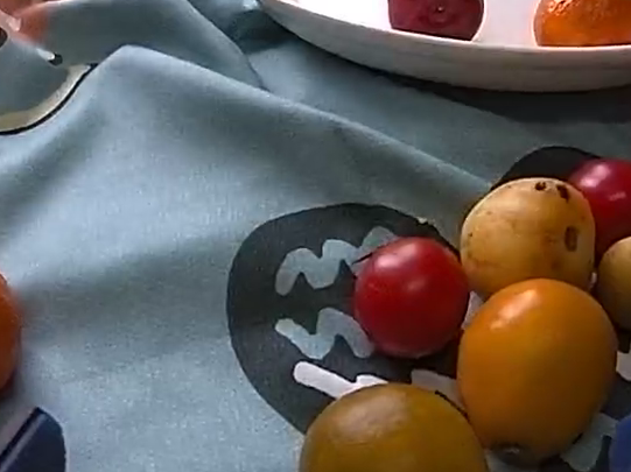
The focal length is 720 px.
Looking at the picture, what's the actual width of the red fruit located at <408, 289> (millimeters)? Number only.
30
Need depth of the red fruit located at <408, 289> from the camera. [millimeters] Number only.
176
